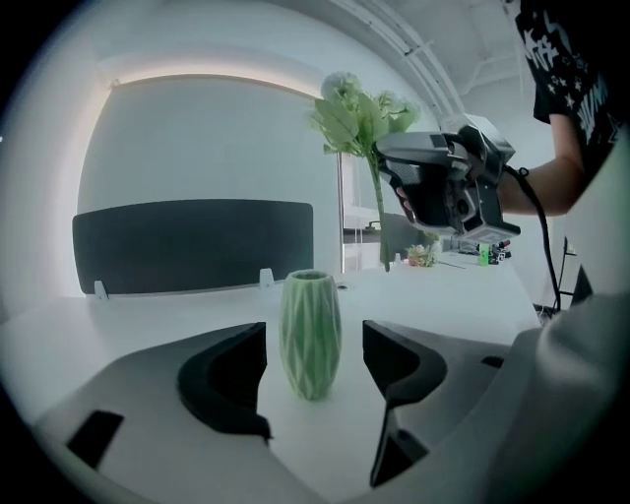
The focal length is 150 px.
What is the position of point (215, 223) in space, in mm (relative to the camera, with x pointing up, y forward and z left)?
(70, 338, 257)

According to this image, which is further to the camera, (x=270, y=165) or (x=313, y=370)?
(x=270, y=165)

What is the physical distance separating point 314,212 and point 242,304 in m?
0.499

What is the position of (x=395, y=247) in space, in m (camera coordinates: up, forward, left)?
(0.017, 0.666, -0.388)

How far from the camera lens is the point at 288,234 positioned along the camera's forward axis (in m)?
0.434

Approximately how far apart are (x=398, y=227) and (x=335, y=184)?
38.1 centimetres

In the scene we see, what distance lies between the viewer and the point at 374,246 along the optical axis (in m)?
0.914

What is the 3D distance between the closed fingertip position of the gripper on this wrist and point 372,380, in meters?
0.105

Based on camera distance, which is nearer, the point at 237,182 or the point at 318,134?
the point at 237,182

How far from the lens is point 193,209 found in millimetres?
307

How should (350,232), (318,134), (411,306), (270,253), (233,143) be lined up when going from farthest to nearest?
(350,232), (318,134), (233,143), (270,253), (411,306)

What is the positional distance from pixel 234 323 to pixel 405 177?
0.343 meters

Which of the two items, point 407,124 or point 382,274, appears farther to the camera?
point 382,274

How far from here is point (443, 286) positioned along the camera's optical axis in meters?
0.367

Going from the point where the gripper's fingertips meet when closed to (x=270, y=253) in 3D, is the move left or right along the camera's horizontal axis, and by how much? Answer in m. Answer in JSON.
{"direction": "left", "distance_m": 0.135}

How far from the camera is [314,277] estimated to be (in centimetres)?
12.0

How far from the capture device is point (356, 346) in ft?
0.599

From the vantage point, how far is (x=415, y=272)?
0.546m

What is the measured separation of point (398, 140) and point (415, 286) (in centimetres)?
41.2

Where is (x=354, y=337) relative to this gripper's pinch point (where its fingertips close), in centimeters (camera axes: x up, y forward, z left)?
(-7.8, 9.4, -5.3)

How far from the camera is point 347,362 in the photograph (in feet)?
0.509

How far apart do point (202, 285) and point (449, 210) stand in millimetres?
524

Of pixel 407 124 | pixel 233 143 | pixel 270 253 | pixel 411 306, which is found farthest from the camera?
pixel 233 143

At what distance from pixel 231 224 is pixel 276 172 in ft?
1.099

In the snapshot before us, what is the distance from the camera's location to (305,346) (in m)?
0.101

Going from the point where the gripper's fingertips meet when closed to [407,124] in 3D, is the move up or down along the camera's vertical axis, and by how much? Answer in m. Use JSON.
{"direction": "up", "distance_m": 0.211}

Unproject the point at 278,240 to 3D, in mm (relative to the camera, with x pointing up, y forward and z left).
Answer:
(30, 420, 106)
